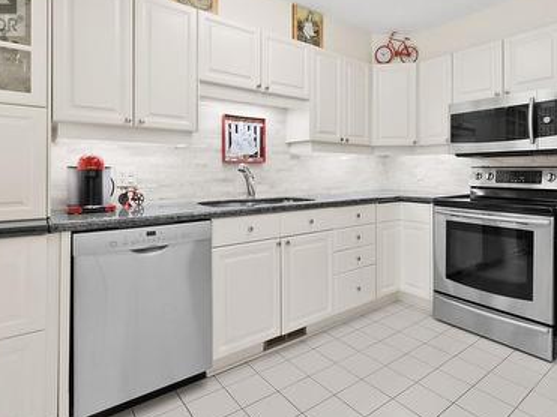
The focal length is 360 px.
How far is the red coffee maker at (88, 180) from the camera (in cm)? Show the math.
Edges: (90, 154), (90, 213)
True size ≈ 32.2 cm
Size in the image = 213 - 154 = 59 px
Depth = focal length * true size / size in the image = 360 * 32.2 / 59 = 196.5 cm
